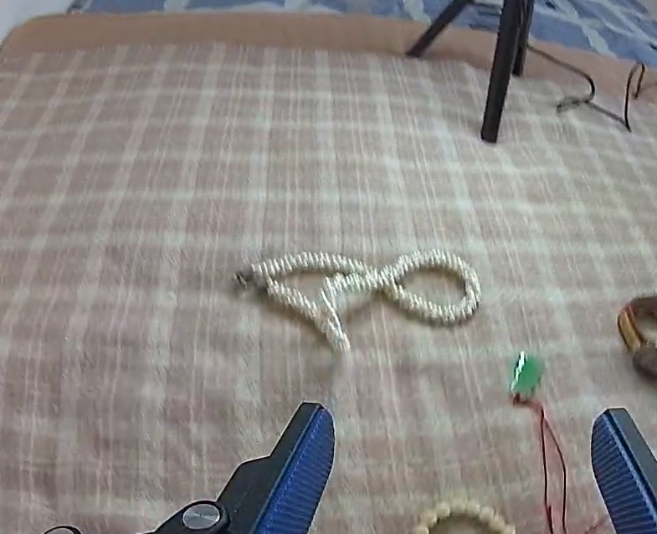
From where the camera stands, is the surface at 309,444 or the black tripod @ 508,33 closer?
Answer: surface at 309,444
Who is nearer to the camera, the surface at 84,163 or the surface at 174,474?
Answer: surface at 174,474
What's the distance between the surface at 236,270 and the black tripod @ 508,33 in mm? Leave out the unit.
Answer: 286
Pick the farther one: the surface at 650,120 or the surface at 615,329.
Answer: surface at 650,120
